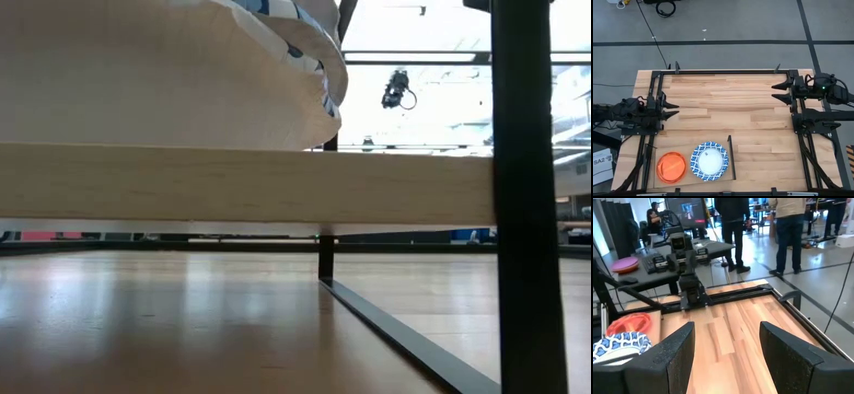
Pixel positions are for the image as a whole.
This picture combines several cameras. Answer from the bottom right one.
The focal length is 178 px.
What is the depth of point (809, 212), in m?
4.084
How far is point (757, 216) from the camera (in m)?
5.686
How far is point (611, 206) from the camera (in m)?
4.700
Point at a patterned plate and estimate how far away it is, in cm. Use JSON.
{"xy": [610, 348], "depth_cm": 50.8}
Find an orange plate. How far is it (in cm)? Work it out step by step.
Location: (632, 323)
Edges: (610, 325), (651, 322)
Size in the image = √((651 − 610)² + (325 − 322)²) = 41 px
Physical size ≈ 15.9 cm
Depth = focal length × physical size / size in the image = 178 × 15.9 / 41 = 69.0 cm
